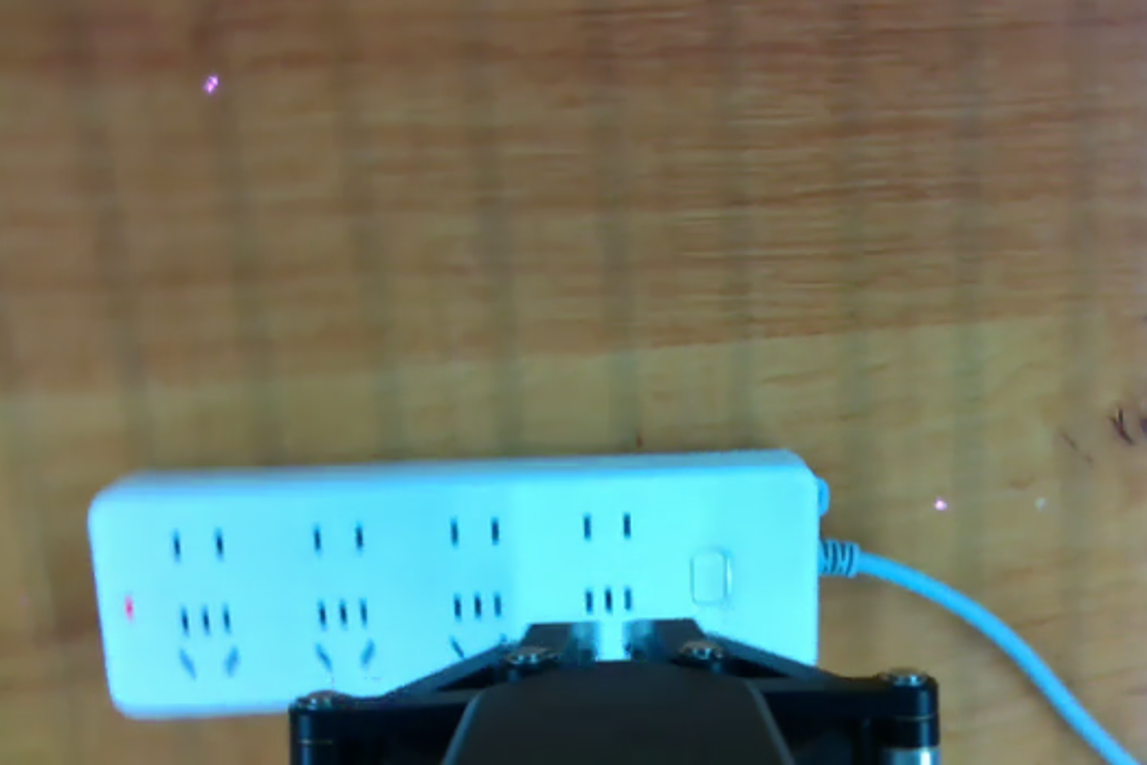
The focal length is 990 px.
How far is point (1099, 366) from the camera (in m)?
0.347
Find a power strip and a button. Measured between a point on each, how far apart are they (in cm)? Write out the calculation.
Power strip: pixel (297, 581), depth: about 30.7 cm
Button: pixel (708, 563), depth: about 31.8 cm
Gap in the image plane: about 12.8 cm
Depth gap = 31.8 - 30.7 = 1.1 cm
Distance = sqrt(gap in the image plane^2 + depth gap^2) = sqrt(12.8^2 + 1.1^2) = 12.8 cm
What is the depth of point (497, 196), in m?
0.319
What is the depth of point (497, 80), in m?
0.312
